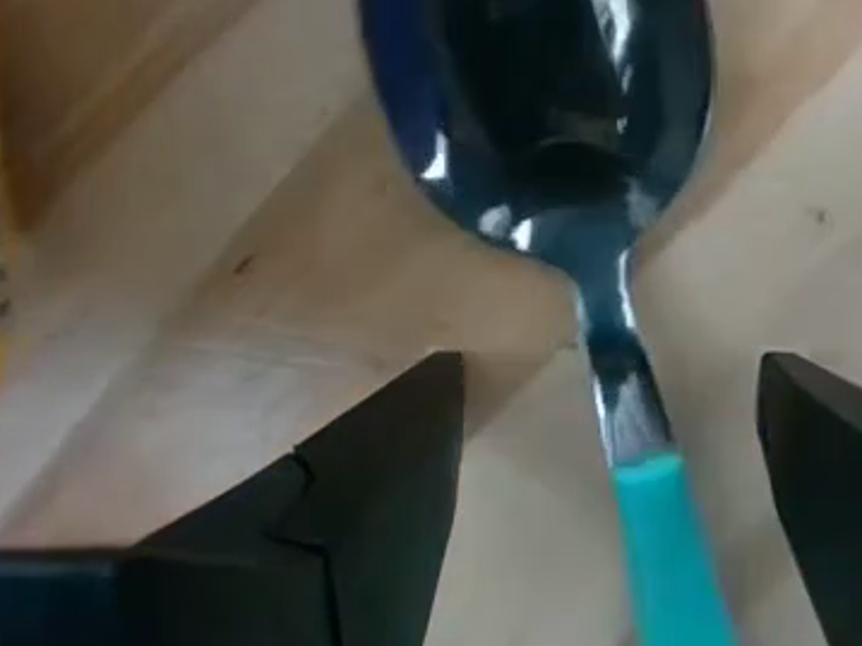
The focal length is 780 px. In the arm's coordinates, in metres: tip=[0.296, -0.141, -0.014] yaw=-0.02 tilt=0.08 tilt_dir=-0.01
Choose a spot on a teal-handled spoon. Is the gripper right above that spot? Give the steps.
Teal-handled spoon: pixel (553, 121)
Spot straight below the gripper: (618, 383)
Offset right in the image: about -0.009 m
Offset up in the image: about 0.038 m
Image right, in the arm's axes = (cos(yaw), sin(yaw)) = (cos(-0.02), sin(-0.02)) = (1.000, -0.020)
Image up, in the arm's axes = (-sin(yaw), cos(yaw)) = (0.020, 1.000)
Move = offset right * image right + offset up * image up = -0.009 * (1.000, -0.020) + 0.038 * (0.020, 1.000) = (-0.008, 0.038) m
Target = tip + move = (0.296, -0.141) + (-0.008, 0.038) = (0.288, -0.103) m
Distance to move = sqrt((-0.008)^2 + 0.038^2) = 0.039 m
Lined up (within 0.02 m)? 0.039 >= 0.02, so no
